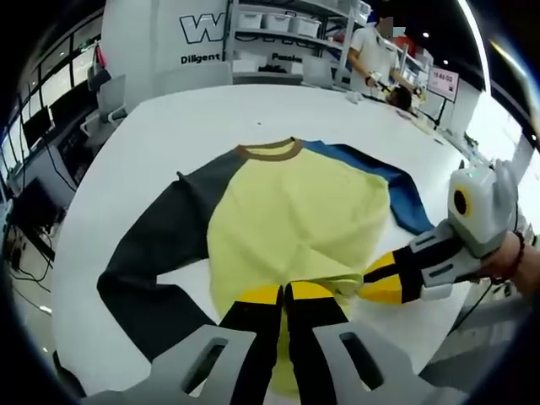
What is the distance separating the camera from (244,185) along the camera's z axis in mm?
260

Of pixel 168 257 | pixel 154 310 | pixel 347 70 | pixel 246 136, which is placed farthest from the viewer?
pixel 347 70

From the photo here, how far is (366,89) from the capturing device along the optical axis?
1.094 meters

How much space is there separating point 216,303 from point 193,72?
3.592 feet

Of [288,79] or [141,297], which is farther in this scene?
[288,79]

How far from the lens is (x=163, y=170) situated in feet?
0.885

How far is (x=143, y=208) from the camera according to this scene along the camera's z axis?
21.0 centimetres

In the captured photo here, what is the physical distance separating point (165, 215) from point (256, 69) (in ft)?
6.842

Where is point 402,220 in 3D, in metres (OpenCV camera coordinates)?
(0.213, 0.030, 0.243)

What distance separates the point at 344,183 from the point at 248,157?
174 mm

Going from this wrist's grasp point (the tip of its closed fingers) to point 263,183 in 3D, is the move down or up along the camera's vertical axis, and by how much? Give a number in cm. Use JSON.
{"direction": "up", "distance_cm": 7.9}

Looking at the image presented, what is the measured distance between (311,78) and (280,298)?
6.735 ft

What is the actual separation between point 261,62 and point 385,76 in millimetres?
1490

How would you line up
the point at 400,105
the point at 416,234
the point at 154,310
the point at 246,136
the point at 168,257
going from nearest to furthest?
the point at 154,310, the point at 168,257, the point at 416,234, the point at 246,136, the point at 400,105

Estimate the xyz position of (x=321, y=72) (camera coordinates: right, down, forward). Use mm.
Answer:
(538, -1467, 1588)

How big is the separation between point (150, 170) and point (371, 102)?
1.388m

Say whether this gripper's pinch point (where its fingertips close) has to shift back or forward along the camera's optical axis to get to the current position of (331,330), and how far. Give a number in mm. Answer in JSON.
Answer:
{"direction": "back", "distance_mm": 72}

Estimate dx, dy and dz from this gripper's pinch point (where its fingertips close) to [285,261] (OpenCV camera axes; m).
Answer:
(0.015, 0.014, 0.062)

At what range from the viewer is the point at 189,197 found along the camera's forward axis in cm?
22.9

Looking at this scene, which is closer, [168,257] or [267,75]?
[168,257]

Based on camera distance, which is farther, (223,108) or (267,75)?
(267,75)

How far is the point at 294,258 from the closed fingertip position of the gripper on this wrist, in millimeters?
66

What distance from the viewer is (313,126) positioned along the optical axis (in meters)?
0.455

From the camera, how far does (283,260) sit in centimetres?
18.7

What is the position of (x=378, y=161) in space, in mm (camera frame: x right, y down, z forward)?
(242, -95, 359)

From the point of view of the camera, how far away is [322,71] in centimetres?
158.6

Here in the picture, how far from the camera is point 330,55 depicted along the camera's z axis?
2.097 metres
